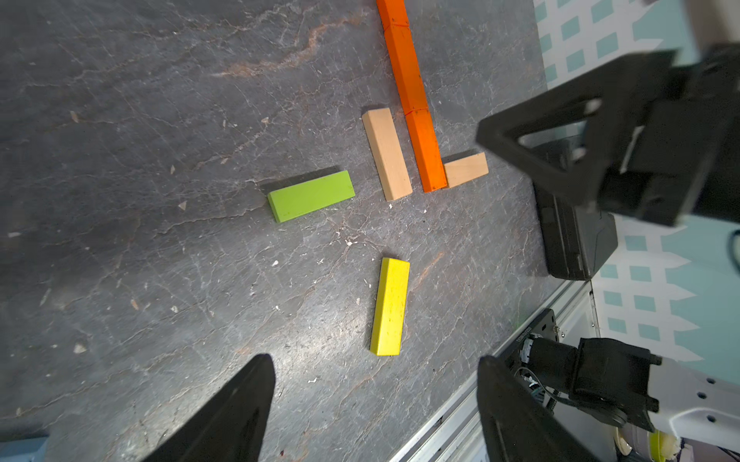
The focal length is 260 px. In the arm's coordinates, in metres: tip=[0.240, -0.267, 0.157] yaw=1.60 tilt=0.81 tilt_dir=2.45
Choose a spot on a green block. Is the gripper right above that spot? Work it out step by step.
Green block: pixel (299, 199)
Where the gripper would land: (274, 306)
Offset right in the image ≈ 0.014 m
Offset up in the image ≈ 0.083 m
Image right, in the arm's axes = (cos(yaw), sin(yaw)) = (cos(1.60), sin(1.60)) = (-0.029, 1.000)
Image up, in the arm's axes = (-sin(yaw), cos(yaw)) = (-1.000, -0.029)
Move = offset right * image right + offset up * image up = 0.014 * (-0.029, 1.000) + 0.083 * (-1.000, -0.029) = (-0.083, 0.012) m
New position = tip + move = (0.240, -0.267) + (-0.083, 0.012) = (0.157, -0.255) m
Length of the move = sqrt((-0.083)^2 + 0.012^2) = 0.084 m
Lined up (within 0.02 m)? 0.084 >= 0.02, so no
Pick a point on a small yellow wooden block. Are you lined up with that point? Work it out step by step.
Small yellow wooden block: pixel (394, 270)
Where the gripper would land: (274, 306)
Offset right in the image ≈ 0.115 m
Offset up in the image ≈ 0.024 m
Image right, in the arm's axes = (cos(yaw), sin(yaw)) = (cos(1.60), sin(1.60)) = (-0.029, 1.000)
Image up, in the arm's axes = (-sin(yaw), cos(yaw)) = (-1.000, -0.029)
Move = offset right * image right + offset up * image up = 0.115 * (-0.029, 1.000) + 0.024 * (-1.000, -0.029) = (-0.027, 0.114) m
New position = tip + move = (0.240, -0.267) + (-0.027, 0.114) = (0.213, -0.153) m
Length of the move = sqrt((-0.027)^2 + 0.114^2) = 0.117 m
Lined up (within 0.02 m)? 0.117 >= 0.02, so no
